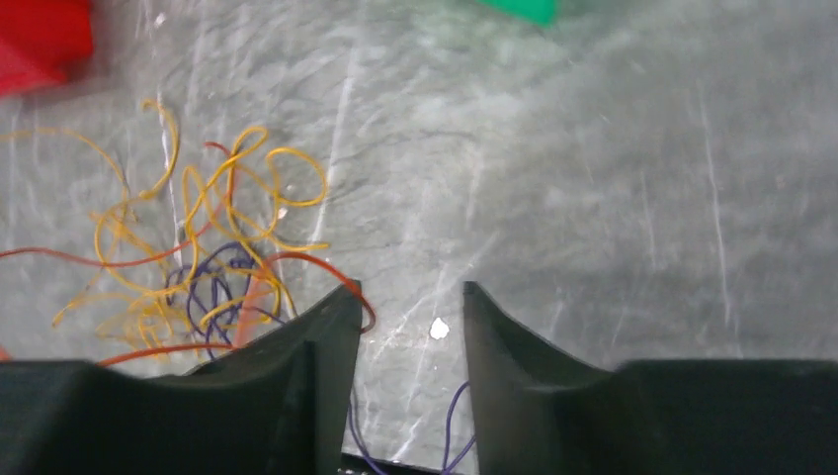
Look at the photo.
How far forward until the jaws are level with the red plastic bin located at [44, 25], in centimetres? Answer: 17.4
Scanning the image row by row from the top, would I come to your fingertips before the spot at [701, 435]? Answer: yes
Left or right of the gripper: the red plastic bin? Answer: left
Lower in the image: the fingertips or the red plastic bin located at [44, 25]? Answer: the fingertips
